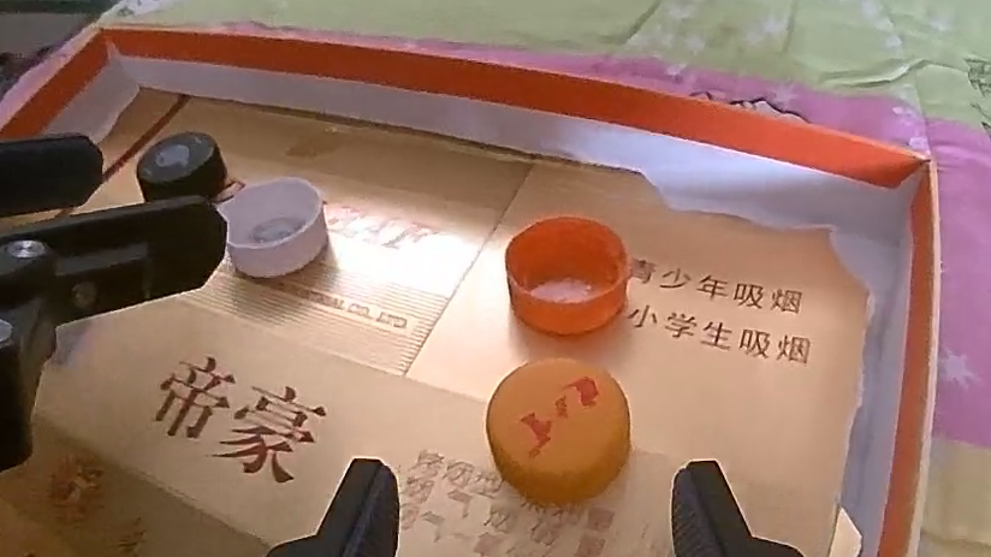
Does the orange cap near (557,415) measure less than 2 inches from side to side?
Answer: Yes.
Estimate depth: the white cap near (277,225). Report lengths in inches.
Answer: 7.8 inches.
